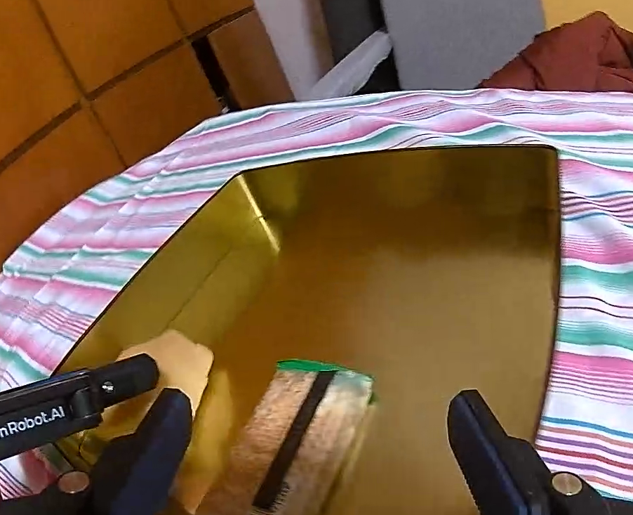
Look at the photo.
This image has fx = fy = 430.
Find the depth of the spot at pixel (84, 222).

About 61.4 cm from the camera.

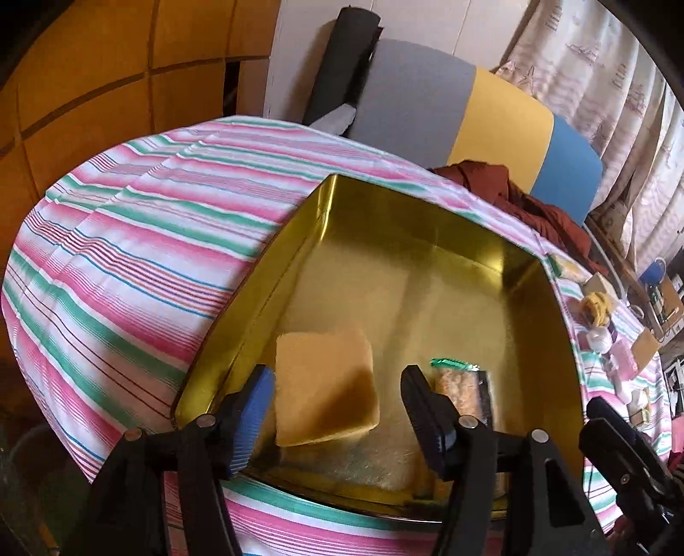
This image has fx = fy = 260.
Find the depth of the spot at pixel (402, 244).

About 27.3 cm from the camera.

